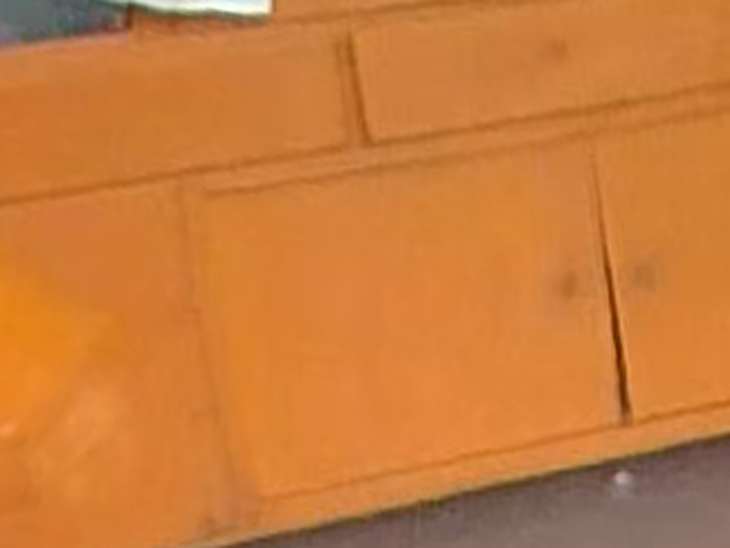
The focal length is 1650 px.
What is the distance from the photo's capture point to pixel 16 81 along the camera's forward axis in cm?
133.3

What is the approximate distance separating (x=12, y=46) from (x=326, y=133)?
0.842 feet

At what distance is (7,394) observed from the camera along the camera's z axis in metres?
1.492

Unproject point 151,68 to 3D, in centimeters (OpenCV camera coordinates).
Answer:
(-16.6, -16.3, 134.9)

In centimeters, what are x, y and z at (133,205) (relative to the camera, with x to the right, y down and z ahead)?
(-18.3, -5.6, 138.0)

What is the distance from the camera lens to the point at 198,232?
1427mm

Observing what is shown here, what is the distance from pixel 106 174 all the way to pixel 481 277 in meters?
0.344

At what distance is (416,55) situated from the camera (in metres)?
1.397

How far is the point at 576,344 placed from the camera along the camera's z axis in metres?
1.514

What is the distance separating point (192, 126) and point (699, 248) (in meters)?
0.466

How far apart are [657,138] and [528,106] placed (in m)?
0.119

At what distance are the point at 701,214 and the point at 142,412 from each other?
1.706 ft

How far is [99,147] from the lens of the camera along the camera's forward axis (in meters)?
1.359

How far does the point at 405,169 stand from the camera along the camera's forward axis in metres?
1.450

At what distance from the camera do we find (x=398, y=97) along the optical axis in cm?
141.2

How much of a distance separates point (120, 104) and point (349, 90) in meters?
0.189

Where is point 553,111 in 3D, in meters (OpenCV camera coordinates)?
(0.163, -0.142, 1.432)

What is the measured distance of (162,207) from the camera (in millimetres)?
1392
